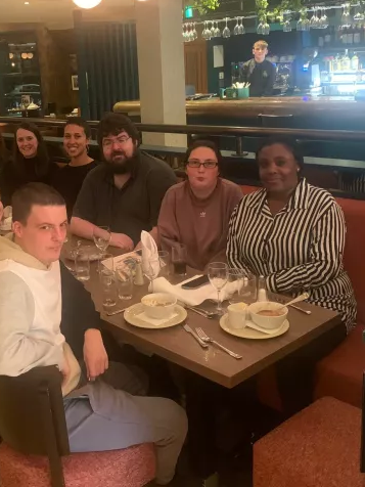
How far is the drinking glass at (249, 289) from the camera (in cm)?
240.4
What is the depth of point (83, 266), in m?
2.826
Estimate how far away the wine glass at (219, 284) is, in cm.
231.1
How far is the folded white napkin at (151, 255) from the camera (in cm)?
271.1
